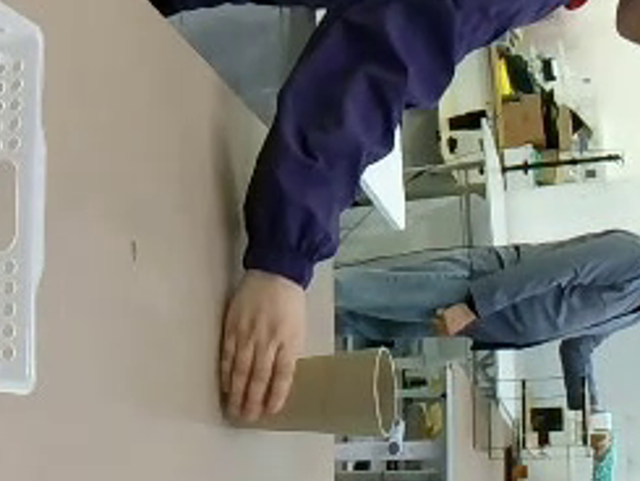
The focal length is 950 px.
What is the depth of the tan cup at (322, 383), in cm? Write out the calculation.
Physical size: about 7.6 cm
Edges: (322, 356), (322, 432)
Apparent size = 432 - 356 = 76 px
Distance from the camera = focal length * physical size / apparent size = 950 * 7.6 / 76 = 95.0 cm
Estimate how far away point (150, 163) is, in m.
0.813
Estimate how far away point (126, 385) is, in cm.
74.6
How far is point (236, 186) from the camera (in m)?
0.987
